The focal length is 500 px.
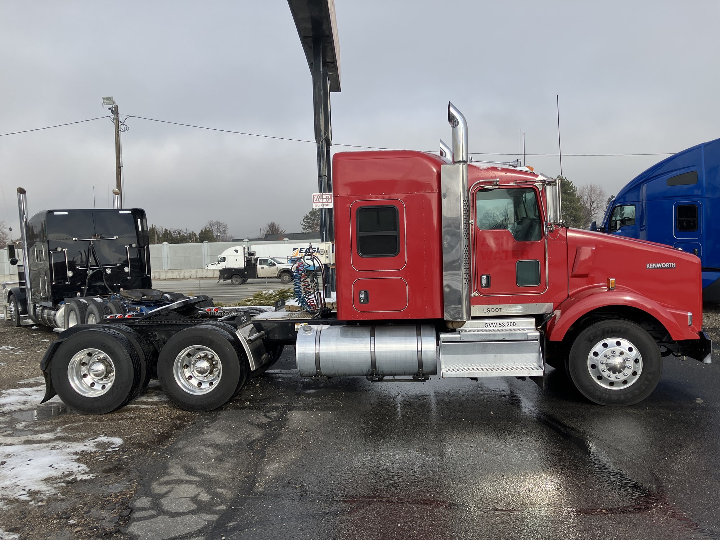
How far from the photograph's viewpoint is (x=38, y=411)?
19.7 feet

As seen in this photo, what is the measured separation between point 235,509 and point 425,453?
177cm

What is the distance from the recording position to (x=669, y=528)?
327 cm

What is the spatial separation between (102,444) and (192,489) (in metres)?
1.57

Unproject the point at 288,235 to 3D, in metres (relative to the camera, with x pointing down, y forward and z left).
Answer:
(-5.09, 72.75, 10.42)

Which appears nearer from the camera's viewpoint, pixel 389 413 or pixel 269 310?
pixel 389 413

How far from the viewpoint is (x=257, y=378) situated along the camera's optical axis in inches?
287

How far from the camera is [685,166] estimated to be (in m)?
11.9

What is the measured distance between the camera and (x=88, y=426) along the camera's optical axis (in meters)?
5.48

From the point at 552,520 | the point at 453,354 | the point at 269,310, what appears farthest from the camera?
the point at 269,310

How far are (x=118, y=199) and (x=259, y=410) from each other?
9.96 m

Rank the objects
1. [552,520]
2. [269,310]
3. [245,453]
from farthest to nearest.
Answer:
1. [269,310]
2. [245,453]
3. [552,520]

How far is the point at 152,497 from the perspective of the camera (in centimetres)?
383

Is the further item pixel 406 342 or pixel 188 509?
pixel 406 342

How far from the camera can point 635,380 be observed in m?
5.39

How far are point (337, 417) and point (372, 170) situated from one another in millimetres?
2785

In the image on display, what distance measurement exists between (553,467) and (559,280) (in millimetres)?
2198

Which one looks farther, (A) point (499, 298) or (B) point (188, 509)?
(A) point (499, 298)

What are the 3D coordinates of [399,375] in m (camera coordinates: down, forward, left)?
(1.23, 5.77, -0.45)

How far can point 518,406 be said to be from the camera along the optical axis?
5.76 meters

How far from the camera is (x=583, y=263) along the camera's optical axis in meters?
5.65

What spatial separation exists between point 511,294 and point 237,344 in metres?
3.25

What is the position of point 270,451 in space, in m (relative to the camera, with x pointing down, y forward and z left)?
(1.72, 4.69, 0.85)
